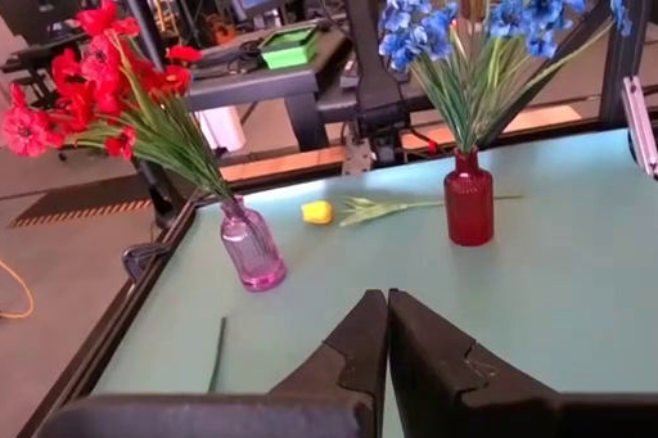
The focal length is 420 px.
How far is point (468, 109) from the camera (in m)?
0.451
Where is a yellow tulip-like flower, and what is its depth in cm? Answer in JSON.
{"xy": [318, 212], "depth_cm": 64.0}
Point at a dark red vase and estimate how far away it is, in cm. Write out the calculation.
Pixel: (467, 184)
Opposite edges: (445, 198), (492, 198)
Apparent size = 492 - 445 = 47 px
True size ≈ 5.7 cm
Depth = focal length · true size / apparent size = 420 · 5.7 / 47 = 50.9 cm
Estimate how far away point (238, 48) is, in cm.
106.7
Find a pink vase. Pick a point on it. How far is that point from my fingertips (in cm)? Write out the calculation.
Where the fingertips would meet: at (388, 307), depth ≈ 11.0 cm
Pink vase: at (249, 244), depth ≈ 51.5 cm
Ahead = object depth - fingertip depth = 51.5 - 11.0 = 40.5 cm
Right of the fingertips ≈ -13.3 cm
Down from the fingertips ≈ -0.7 cm
Straight-line distance = √(ahead² + right² + down²) = √(40.5² + (-13.3)² + (-0.7)²) = 42.6 cm
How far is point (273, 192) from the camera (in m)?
0.730
